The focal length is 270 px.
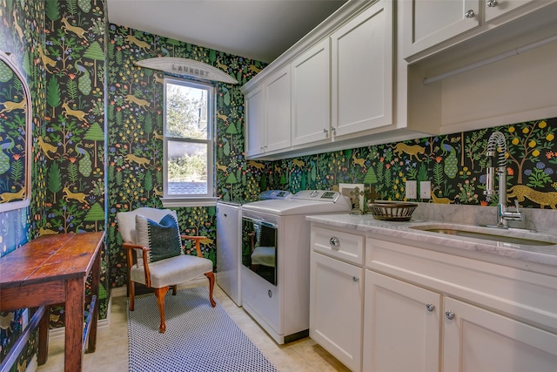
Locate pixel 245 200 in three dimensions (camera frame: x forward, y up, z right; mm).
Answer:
(3234, -174, -384)

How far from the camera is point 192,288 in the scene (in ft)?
10.0

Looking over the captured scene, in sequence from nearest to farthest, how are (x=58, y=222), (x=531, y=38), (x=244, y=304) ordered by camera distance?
1. (x=531, y=38)
2. (x=58, y=222)
3. (x=244, y=304)

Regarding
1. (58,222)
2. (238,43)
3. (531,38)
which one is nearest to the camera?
(531,38)

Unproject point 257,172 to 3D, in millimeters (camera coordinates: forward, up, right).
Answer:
(3562, 180, -276)

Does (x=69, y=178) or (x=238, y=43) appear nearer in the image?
(x=69, y=178)

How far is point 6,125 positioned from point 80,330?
107cm

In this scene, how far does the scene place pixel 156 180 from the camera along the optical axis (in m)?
3.00

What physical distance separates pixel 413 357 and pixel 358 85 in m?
1.56

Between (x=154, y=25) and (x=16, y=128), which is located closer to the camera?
(x=16, y=128)

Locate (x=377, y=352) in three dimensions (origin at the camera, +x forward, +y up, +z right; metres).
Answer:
(1.40, -0.85, 0.50)

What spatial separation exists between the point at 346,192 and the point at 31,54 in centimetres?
242

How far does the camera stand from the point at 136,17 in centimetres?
266

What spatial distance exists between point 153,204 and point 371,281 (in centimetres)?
243

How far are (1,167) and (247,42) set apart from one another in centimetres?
251

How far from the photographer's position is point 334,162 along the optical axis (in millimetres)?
2607

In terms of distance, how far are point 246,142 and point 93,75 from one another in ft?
5.49

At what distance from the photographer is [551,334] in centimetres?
85

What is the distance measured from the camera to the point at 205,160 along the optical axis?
11.0 feet

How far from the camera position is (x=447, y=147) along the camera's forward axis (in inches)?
67.8

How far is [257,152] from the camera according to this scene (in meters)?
3.16

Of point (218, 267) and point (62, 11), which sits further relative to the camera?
point (218, 267)

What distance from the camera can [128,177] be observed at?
287 cm
